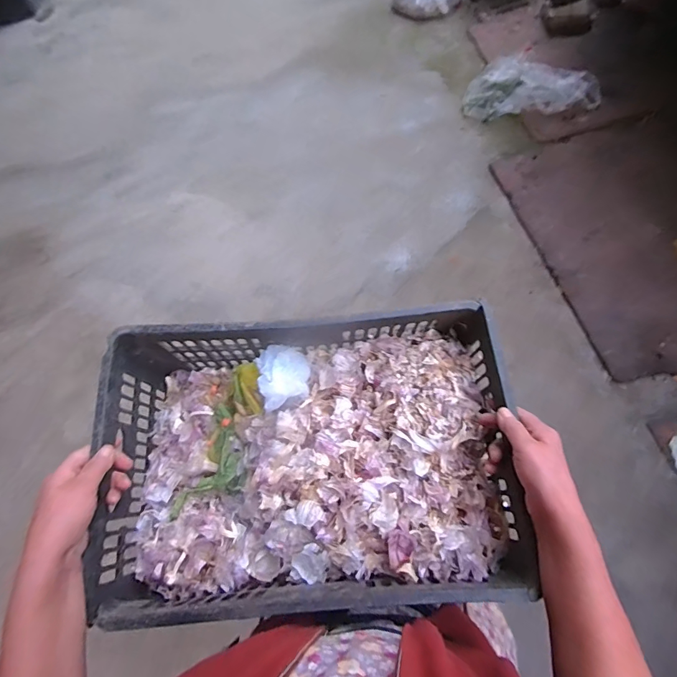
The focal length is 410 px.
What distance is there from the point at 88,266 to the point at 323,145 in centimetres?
140.4

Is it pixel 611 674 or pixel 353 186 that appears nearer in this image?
pixel 611 674

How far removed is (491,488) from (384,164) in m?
1.91

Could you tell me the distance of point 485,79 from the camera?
7.002 ft

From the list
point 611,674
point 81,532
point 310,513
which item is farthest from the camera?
point 310,513

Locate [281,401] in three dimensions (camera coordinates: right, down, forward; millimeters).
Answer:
(-72, 80, 519)

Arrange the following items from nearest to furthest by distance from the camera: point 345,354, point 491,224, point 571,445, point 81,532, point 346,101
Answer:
point 81,532 → point 345,354 → point 571,445 → point 491,224 → point 346,101

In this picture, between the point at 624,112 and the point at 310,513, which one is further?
the point at 624,112

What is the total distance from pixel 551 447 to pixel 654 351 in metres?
1.36

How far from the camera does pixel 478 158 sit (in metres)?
2.00

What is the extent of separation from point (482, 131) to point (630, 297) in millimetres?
1121

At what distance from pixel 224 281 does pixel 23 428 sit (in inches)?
44.06

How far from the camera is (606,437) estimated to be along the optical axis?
1.39 metres

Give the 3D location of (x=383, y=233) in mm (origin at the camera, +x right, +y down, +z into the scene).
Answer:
(208, -487, 1883)

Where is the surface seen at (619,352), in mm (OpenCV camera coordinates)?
(1005, 50, 1460)

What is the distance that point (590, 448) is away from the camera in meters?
1.41

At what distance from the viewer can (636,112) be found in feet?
6.13

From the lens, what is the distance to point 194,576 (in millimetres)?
505

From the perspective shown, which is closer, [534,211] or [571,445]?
[571,445]

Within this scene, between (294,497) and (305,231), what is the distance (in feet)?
5.54

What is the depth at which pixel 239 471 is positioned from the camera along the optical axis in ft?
1.79

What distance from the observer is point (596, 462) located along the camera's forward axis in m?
1.39

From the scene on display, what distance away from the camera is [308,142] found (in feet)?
7.47
